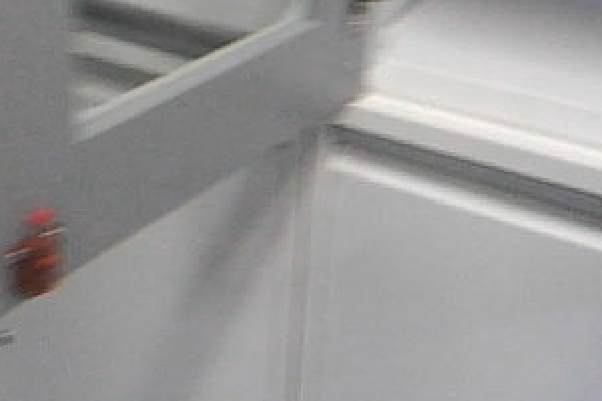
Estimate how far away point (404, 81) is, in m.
0.900
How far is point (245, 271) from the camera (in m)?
1.054
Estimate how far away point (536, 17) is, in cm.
104.5
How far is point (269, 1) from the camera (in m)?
0.902
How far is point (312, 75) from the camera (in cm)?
79.1
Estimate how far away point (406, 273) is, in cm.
93.1
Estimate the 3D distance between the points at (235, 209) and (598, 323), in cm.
36.5
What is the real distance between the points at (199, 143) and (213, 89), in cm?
4.0
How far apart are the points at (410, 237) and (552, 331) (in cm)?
14.7
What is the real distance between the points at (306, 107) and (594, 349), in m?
0.333
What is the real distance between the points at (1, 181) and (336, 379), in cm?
58.3
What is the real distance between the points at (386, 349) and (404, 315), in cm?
5.1
